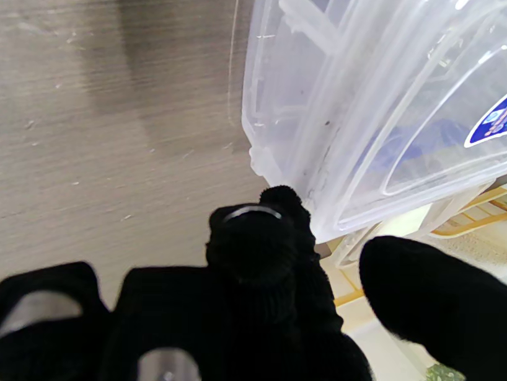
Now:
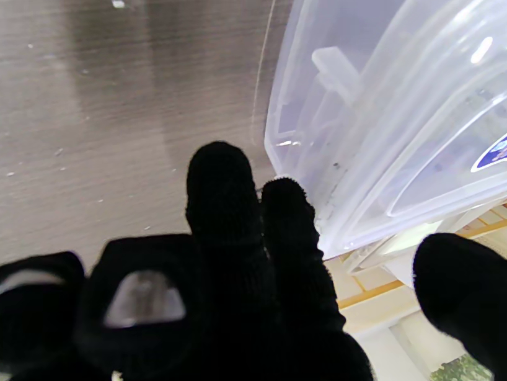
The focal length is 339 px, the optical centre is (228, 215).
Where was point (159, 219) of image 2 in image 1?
[139, 207]
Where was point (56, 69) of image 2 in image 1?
[21, 30]
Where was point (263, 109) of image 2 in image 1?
[239, 85]
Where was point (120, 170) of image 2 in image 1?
[95, 148]
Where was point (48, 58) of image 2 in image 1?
[12, 16]
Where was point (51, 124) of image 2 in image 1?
[20, 92]
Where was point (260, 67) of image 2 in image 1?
[232, 38]
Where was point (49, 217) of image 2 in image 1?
[24, 200]
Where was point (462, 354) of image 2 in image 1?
hidden
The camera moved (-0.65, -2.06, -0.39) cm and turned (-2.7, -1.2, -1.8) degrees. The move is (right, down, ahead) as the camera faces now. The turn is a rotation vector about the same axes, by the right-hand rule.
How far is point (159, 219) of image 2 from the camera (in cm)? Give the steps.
Same point in image 1: (139, 207)
Lens distortion: small
With the camera's turn undone = (139, 207) rotated by (2.7, 1.2, 1.8) degrees = (147, 188)
Disparity in y = 188 - 219 = -31 px
Pixels from centre = 188 - 215 = -27 px
Depth = (focal length * move down - pixels from centre * move ahead) / disparity = (339 * (-2.06) - (-27) * (-0.39)) / (-31) = (-698.34 - 10.53) / (-31) = -708.87 / (-31) = 22.9 cm
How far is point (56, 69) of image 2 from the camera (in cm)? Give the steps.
Same point in image 1: (21, 30)
Lens distortion: small
With the camera's turn undone = (21, 30) rotated by (2.7, 1.2, 1.8) degrees = (31, 5)
Disparity in y = 5 - 69 = -64 px
Pixels from centre = 5 - 215 = -210 px
Depth = (focal length * move down - pixels from centre * move ahead) / disparity = (339 * (-2.06) - (-210) * (-0.39)) / (-64) = (-698.34 - 81.9) / (-64) = -780.24 / (-64) = 12.2 cm
